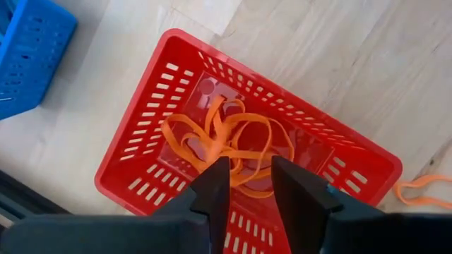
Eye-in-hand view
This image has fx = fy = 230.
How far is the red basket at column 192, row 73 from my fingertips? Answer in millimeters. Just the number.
96
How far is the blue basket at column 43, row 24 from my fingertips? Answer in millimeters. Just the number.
169
